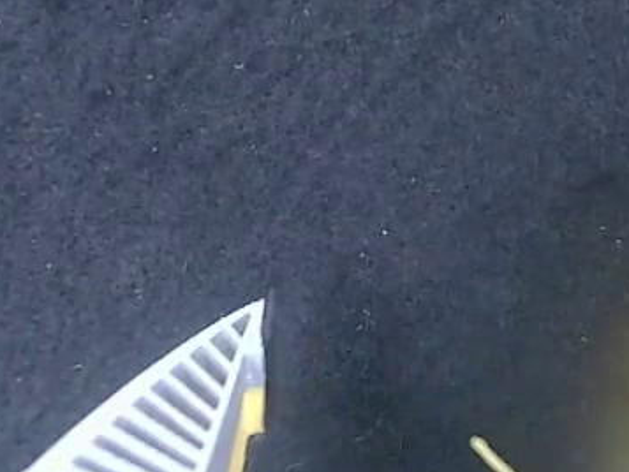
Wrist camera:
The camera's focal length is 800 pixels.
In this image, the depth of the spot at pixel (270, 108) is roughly 16.5 cm.
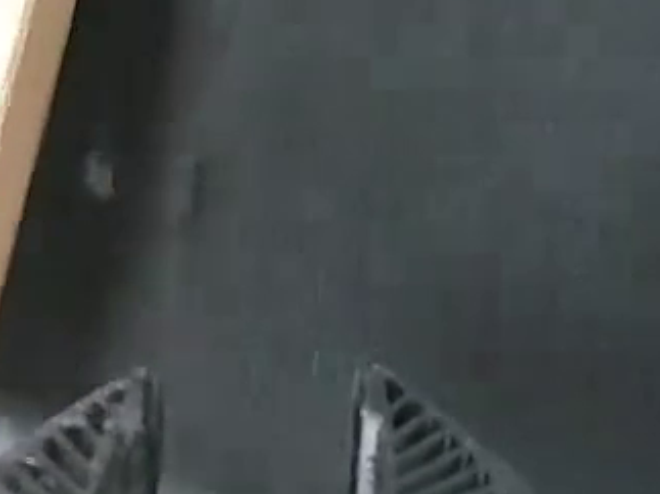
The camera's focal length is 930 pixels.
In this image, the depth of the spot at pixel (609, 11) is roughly 25.1 cm.
